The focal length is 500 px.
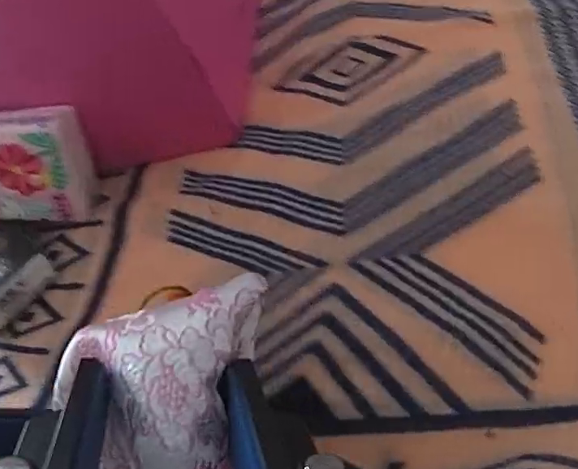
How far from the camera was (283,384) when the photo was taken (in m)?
0.146

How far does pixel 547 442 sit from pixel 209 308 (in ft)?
0.316

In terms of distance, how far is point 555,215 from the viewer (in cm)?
14.7

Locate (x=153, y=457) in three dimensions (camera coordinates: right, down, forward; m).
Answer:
(-0.029, 0.050, 0.101)

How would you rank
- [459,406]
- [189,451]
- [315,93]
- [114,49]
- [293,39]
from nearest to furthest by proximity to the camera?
[189,451], [459,406], [114,49], [315,93], [293,39]

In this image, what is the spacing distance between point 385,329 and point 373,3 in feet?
0.590

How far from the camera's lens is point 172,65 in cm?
18.3

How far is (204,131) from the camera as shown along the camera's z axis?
0.697 feet

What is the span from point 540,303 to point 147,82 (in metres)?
0.164

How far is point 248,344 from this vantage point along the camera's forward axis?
0.409 feet

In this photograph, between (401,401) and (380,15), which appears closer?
(401,401)

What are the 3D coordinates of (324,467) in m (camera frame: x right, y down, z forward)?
(0.008, 0.040, 0.080)

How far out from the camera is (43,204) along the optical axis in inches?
8.08

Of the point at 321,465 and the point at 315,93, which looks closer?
the point at 321,465

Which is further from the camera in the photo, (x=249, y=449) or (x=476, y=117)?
(x=476, y=117)

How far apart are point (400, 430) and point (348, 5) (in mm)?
216

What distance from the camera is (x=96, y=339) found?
0.114 metres

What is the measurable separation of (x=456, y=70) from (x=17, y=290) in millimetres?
212

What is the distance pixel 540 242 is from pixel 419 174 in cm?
5.0

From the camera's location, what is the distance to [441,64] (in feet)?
0.664

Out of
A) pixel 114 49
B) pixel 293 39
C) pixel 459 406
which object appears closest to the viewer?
pixel 459 406

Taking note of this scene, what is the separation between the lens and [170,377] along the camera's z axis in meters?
0.106

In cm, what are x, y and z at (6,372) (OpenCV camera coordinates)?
(-11.7, 6.0, 18.2)
